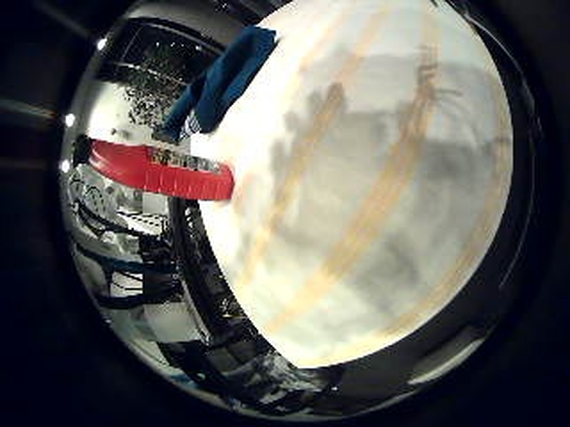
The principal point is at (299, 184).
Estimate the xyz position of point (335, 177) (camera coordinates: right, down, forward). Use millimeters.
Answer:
(22, 0, 92)

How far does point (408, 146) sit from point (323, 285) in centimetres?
11.1

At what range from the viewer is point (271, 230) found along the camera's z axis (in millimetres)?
118

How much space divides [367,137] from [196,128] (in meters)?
0.34

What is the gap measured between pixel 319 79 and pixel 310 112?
0.144 ft

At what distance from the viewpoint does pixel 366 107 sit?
88 millimetres

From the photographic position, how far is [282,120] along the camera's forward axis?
13.8cm

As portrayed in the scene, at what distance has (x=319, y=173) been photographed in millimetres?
100

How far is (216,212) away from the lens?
199 millimetres

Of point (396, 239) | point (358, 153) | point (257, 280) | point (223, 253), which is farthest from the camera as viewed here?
point (223, 253)

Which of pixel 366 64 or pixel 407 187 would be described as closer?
pixel 407 187

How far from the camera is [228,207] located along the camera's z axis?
0.570 feet

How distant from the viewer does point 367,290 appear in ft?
0.21

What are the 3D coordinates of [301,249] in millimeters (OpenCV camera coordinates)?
(-2, 57, 96)

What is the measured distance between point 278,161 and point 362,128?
0.08 metres

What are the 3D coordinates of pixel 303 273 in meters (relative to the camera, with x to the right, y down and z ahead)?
(-0.001, 0.076, 0.091)

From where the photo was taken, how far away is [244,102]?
212 mm

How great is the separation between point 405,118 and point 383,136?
0.02 m

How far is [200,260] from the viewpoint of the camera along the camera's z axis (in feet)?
0.74

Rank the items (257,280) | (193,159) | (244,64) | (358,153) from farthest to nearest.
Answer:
(244,64) > (193,159) > (257,280) > (358,153)

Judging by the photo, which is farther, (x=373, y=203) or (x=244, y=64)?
(x=244, y=64)

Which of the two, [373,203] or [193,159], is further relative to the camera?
[193,159]

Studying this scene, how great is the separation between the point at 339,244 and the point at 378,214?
0.106ft
